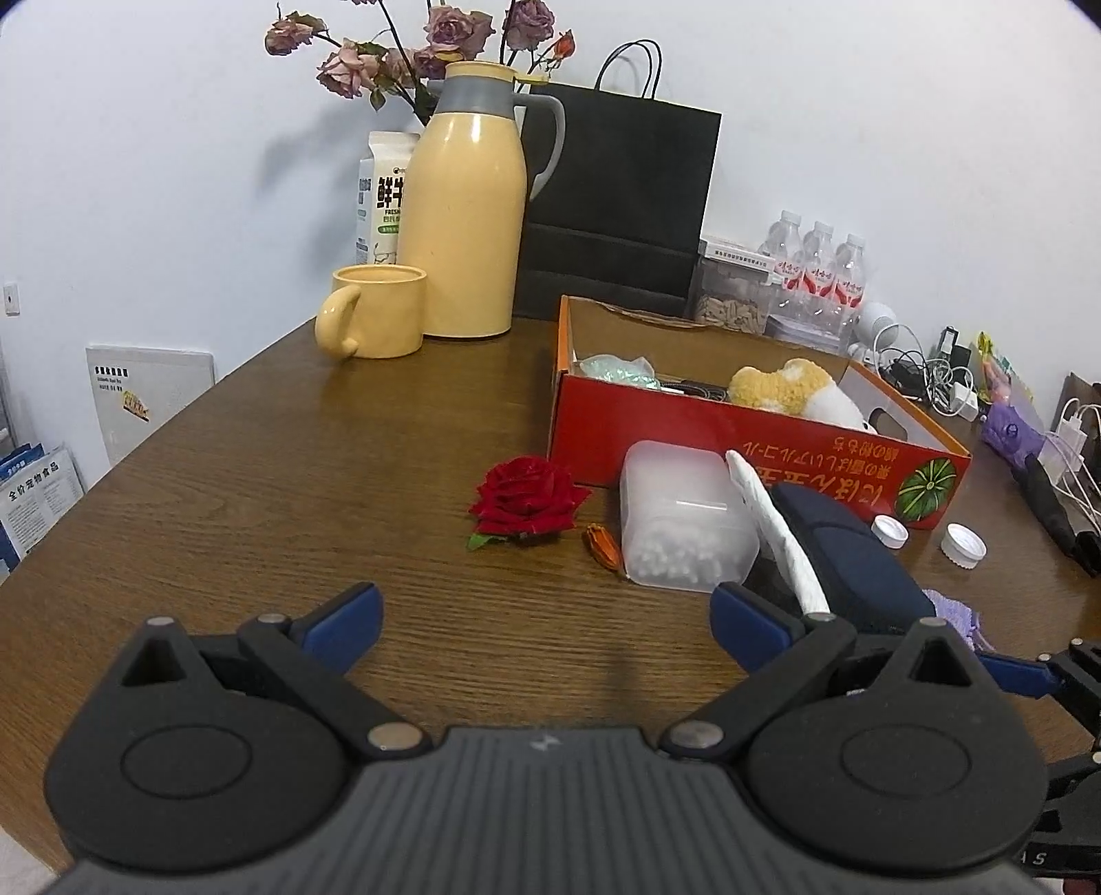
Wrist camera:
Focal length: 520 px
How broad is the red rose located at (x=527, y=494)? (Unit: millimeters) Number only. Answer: 51
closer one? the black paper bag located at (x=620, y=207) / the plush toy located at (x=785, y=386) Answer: plush toy
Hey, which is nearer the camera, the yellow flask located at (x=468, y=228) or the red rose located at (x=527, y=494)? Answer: red rose
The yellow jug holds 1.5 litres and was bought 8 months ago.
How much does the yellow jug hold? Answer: 1.5 litres
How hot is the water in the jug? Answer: I can't tell the water's temperature, or whether there is any, from the photo.
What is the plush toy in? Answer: The red cardboard box
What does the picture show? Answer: A robot gripper faces a cluttered wooden table against a white wall, with household items and flowers on it.
